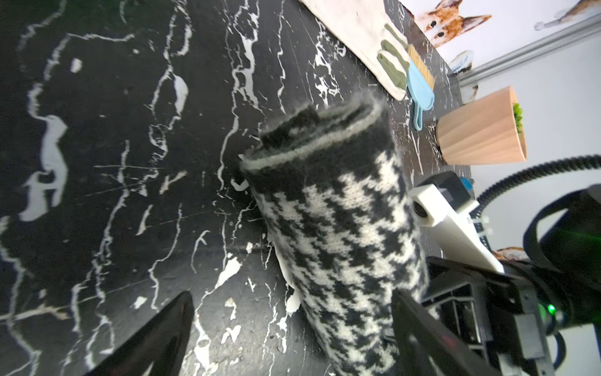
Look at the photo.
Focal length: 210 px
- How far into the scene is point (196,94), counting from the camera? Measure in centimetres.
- 15.9 centimetres.
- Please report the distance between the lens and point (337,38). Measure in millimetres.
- 279 millimetres.
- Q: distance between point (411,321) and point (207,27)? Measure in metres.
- 0.226 metres.
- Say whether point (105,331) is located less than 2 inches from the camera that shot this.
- No.
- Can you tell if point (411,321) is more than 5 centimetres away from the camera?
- Yes.
